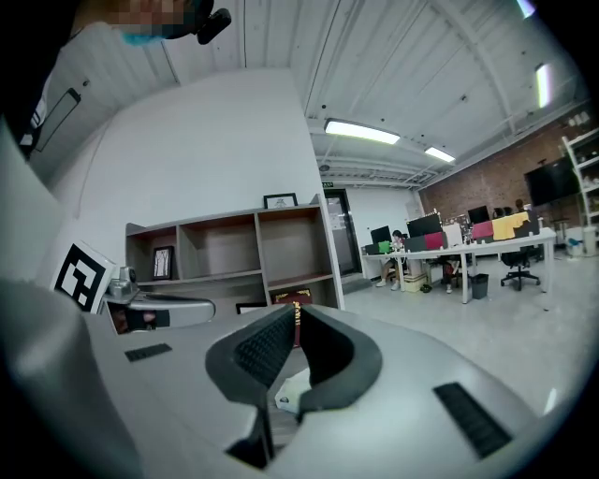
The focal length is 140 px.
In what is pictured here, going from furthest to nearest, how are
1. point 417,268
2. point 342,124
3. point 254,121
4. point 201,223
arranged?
1. point 417,268
2. point 342,124
3. point 254,121
4. point 201,223

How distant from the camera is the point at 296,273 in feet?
2.01

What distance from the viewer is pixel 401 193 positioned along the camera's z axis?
13.238ft

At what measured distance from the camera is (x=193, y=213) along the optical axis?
569mm

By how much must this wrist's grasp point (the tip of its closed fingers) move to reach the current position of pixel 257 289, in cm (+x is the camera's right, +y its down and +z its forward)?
(-17.9, 17.2, 46.5)

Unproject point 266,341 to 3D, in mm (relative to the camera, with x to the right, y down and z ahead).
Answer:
(-21, 62, 72)

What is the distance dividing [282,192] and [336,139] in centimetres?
217.9

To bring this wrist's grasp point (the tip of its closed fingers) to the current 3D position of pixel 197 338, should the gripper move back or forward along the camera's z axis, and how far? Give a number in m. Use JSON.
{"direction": "back", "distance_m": 0.054}

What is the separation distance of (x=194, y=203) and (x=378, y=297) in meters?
2.98

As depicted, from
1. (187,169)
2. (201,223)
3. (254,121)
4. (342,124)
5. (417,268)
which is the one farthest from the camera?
(417,268)

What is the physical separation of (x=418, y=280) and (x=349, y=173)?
2913 millimetres

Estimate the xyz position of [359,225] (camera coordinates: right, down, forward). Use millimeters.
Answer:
(1576, -303, 3627)

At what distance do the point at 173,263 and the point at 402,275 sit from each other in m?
3.18

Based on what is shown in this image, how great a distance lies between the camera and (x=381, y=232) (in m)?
2.90

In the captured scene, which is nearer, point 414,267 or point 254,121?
point 254,121

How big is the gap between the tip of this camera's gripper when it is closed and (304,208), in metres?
0.46

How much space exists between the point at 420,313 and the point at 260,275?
2151mm

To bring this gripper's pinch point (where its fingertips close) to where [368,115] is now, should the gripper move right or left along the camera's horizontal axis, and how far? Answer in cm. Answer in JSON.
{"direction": "right", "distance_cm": 101.2}

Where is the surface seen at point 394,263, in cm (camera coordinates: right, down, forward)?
(210.1, 59.0, 282.3)

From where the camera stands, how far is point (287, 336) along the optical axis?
0.308 ft

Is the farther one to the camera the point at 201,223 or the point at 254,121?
the point at 254,121

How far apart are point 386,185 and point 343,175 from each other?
1.66 m

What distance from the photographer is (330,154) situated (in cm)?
248.8

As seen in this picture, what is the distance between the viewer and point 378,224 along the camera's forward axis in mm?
3720

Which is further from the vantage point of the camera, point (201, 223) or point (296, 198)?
point (296, 198)

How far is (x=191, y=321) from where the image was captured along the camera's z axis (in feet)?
0.40

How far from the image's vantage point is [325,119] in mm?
1693
